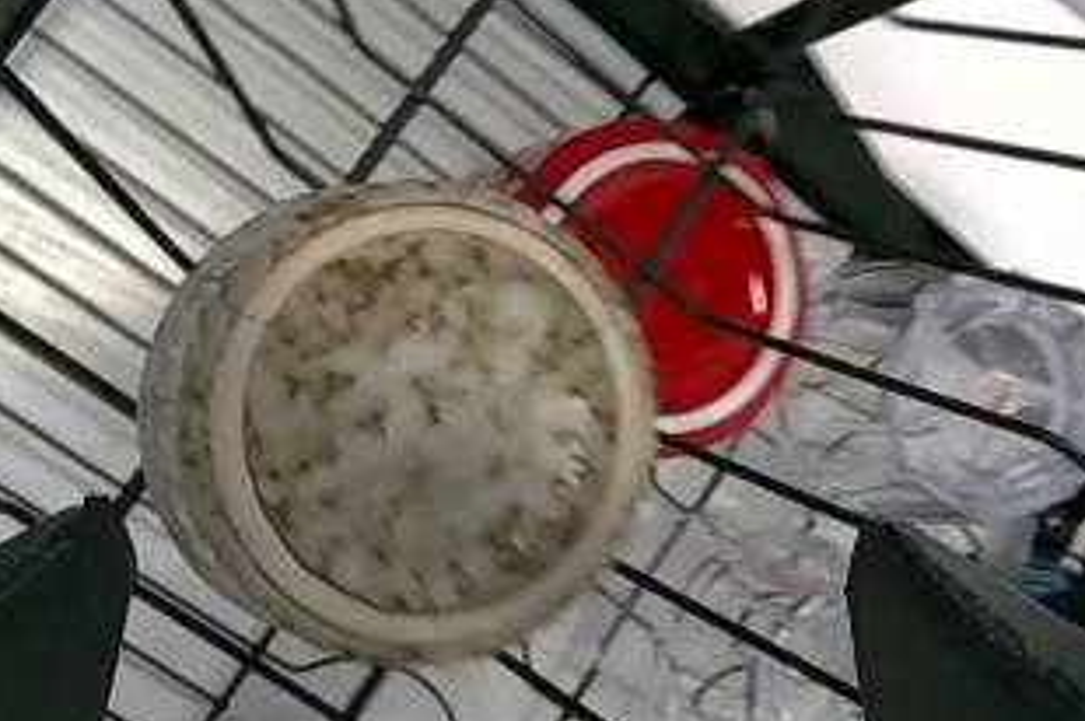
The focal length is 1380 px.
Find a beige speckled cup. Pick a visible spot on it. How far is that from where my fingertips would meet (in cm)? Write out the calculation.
Where the fingertips would meet: pixel (486, 543), depth ≈ 14.9 cm
Beige speckled cup: pixel (393, 386), depth ≈ 18.1 cm
Ahead = object depth - fingertip depth = 18.1 - 14.9 = 3.2 cm
Right of the fingertips ≈ -1.3 cm
Down from the fingertips ≈ -1.7 cm
Distance = √(ahead² + right² + down²) = √(3.2² + (-1.3)² + (-1.7)²) = 3.8 cm
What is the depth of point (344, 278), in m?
0.178
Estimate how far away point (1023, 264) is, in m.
0.490
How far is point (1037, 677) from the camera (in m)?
0.098
